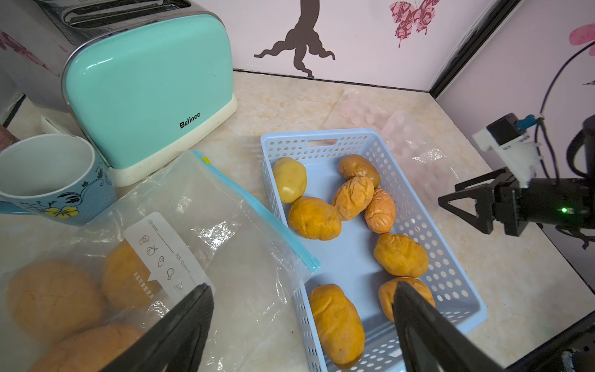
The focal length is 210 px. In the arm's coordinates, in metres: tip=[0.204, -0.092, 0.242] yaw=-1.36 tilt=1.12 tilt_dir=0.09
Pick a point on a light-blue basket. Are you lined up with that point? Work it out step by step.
Light-blue basket: at (350, 267)
Spot straight below the gripper: (259, 327)
Gap right in the image ≈ 0.145 m
Gap up in the image ≈ 0.079 m
Image right, in the arm's axes = (cos(yaw), sin(yaw)) = (cos(-1.36), sin(-1.36)) = (0.209, -0.978)
Image up, in the arm's axes = (-sin(yaw), cos(yaw)) = (0.978, 0.209)
Move = gap right × image right + gap up × image up = 0.145 × (0.209, -0.978) + 0.079 × (0.978, 0.209) = (0.108, -0.125) m
New position = tip + move = (0.204, -0.092) + (0.108, -0.125) = (0.312, -0.217) m
Length of the move = √(0.108² + (-0.125)²) = 0.165 m
Lined up (within 0.02 m)? 0.165 ≥ 0.02, so no
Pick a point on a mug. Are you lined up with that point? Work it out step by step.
Mug: at (54, 180)
Spot straight below the gripper: (259, 327)
Gap right in the image ≈ -0.261 m
Gap up in the image ≈ 0.132 m
Image right, in the arm's axes = (cos(yaw), sin(yaw)) = (cos(-1.36), sin(-1.36)) = (0.209, -0.978)
Image up, in the arm's axes = (-sin(yaw), cos(yaw)) = (0.978, 0.209)
Move = gap right × image right + gap up × image up = -0.261 × (0.209, -0.978) + 0.132 × (0.978, 0.209) = (0.075, 0.283) m
New position = tip + move = (0.204, -0.092) + (0.075, 0.283) = (0.279, 0.191) m
Length of the move = √(0.075² + 0.283²) = 0.293 m
Lined up (within 0.02 m)? 0.293 ≥ 0.02, so no
